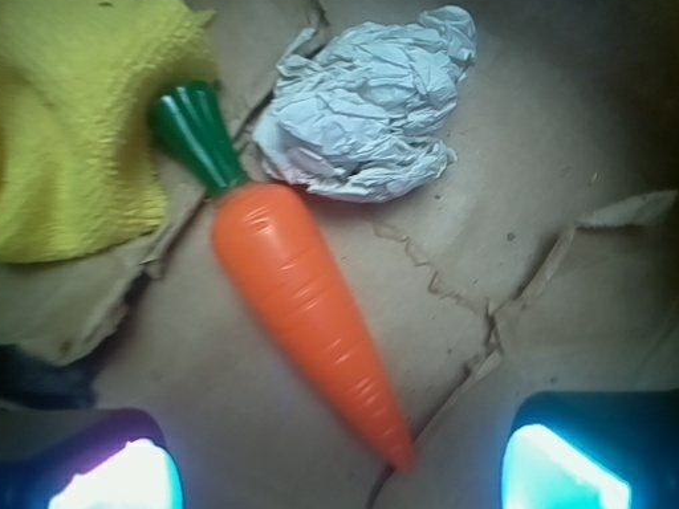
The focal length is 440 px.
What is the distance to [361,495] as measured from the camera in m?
0.14

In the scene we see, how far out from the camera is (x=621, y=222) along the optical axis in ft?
0.51

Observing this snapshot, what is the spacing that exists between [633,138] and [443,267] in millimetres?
82

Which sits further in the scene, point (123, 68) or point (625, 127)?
point (625, 127)

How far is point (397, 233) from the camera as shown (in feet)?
0.49

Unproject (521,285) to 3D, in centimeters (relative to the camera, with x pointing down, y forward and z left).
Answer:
(1.1, 15.4, -6.4)

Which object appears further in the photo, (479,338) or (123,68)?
(479,338)

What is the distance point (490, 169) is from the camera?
0.15m

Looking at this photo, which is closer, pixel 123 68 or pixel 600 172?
pixel 123 68

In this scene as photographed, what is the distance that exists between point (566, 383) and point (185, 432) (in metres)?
0.13

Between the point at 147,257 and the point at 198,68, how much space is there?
0.185 ft

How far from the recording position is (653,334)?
15.5cm

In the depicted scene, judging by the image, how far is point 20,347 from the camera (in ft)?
0.39

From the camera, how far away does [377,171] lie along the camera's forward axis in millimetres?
121

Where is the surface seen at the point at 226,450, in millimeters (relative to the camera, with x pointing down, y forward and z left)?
(60, 129, 35)

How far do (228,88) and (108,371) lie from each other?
9.4 cm

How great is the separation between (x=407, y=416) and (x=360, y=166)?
82 mm

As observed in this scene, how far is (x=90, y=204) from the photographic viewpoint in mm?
115

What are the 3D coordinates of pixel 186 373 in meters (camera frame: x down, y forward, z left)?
(0.036, 0.129, 0.046)

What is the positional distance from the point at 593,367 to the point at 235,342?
0.408ft

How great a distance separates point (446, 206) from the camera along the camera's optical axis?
152 millimetres
